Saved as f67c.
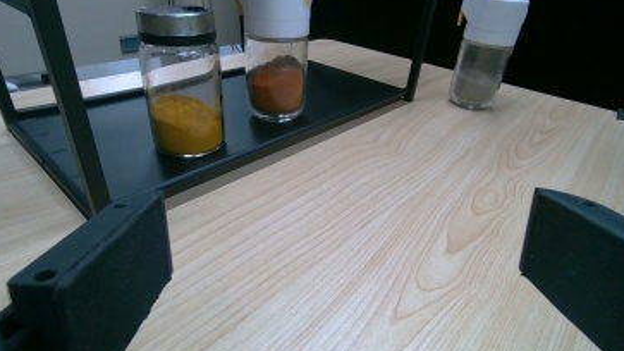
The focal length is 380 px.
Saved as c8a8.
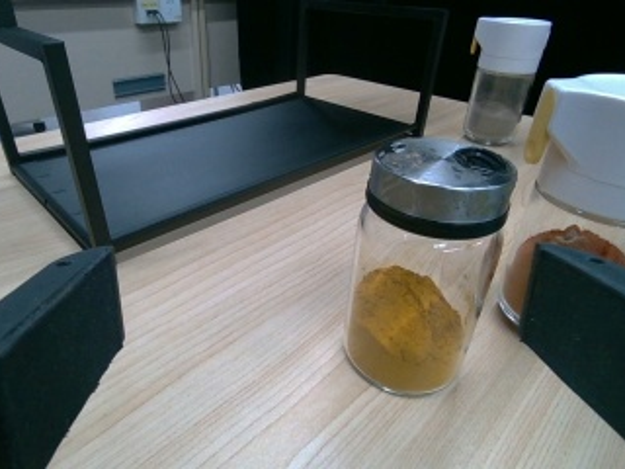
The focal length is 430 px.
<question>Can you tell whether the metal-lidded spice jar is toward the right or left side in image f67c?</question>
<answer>left</answer>
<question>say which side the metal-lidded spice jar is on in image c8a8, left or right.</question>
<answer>right</answer>
